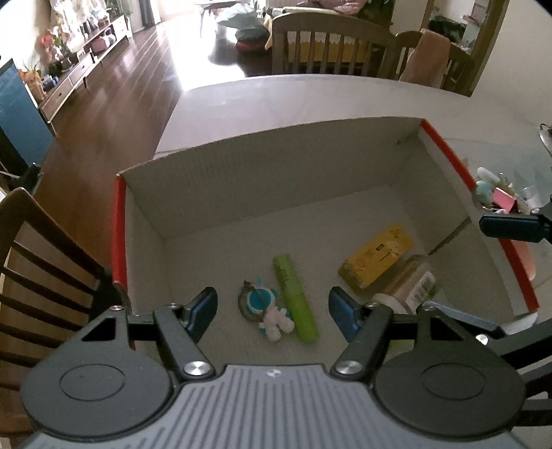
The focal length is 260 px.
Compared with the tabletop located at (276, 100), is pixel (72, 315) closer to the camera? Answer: No.
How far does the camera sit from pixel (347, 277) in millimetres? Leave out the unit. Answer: 230
